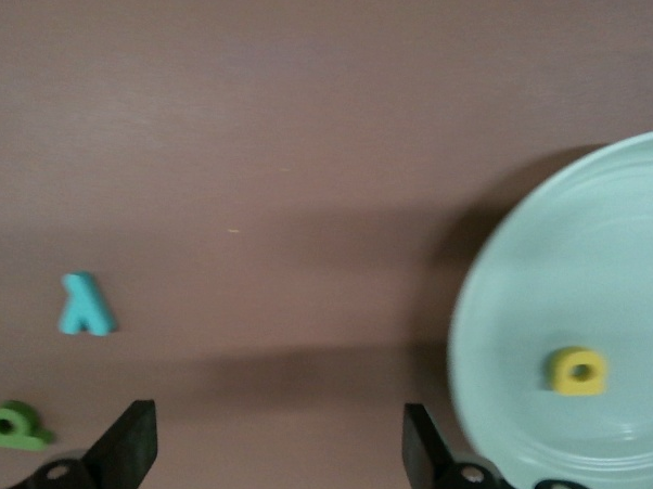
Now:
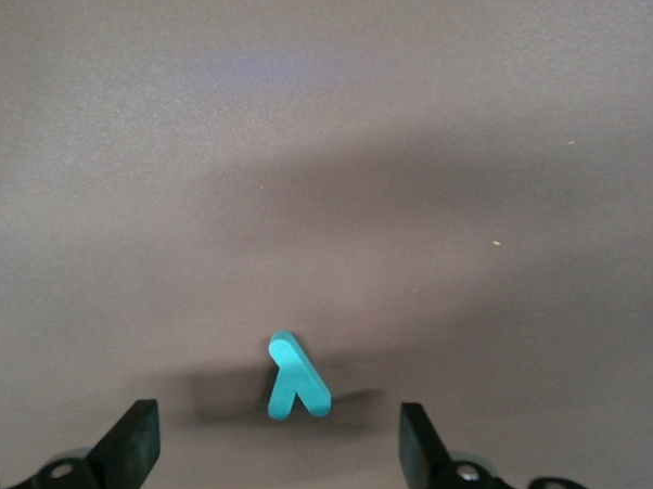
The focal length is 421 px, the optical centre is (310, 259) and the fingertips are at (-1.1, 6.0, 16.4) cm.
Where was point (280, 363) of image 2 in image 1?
[73, 293]
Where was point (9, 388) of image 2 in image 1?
out of view
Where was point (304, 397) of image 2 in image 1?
[90, 321]
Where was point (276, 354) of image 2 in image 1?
[70, 285]
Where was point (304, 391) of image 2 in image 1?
[91, 317]
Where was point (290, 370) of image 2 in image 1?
[81, 299]
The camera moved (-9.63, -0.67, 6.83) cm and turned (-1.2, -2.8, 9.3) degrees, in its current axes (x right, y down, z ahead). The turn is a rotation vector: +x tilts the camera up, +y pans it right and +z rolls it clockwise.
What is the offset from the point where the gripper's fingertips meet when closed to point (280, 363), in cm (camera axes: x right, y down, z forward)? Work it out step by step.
In image 1: (73, 293)
Lens distortion: small
Without the rotation = (73, 293) rotated by (1.2, 2.8, -9.3) degrees = (107, 319)
Disparity in x = 107 − 280 = -173 px
Pixels from centre = 107 − 310 = -203 px
Depth = (focal length × move right − pixels from centre × move ahead) ÷ disparity = (421 × (-9.63) − (-203) × 6.83) ÷ (-173) = (-4054.23 − (-1386.49)) ÷ (-173) = -2667.74 ÷ (-173) = 15.4 cm
Right of the camera = (x − centre x) × depth ÷ focal length = (280 − 310) × 15.4 ÷ 421 = -1.1 cm
Down from the camera = (y − centre y) × depth ÷ focal length = (363 − 259) × 15.4 ÷ 421 = 3.8 cm
Offset = (right, down, depth) − fingertips = (-1.1, 3.8, 15.4) − (-1.1, 6.0, 16.4) = (0.0, -2.2, -1.0) cm
Is that point where the fingertips would close? no
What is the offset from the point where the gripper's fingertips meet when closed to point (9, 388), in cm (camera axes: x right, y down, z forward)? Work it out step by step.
In image 1: out of view, so can't triangulate
Depth by eye ≈ 16.6 cm
Right of the camera ≈ -12.0 cm
Down from the camera ≈ 5.2 cm
Offset = (right, down, depth) − fingertips = (-12.0, 5.2, 16.6) − (-1.1, 6.0, 16.4) = (-10.9, -0.8, 0.2) cm
Is that point where the fingertips would close? no
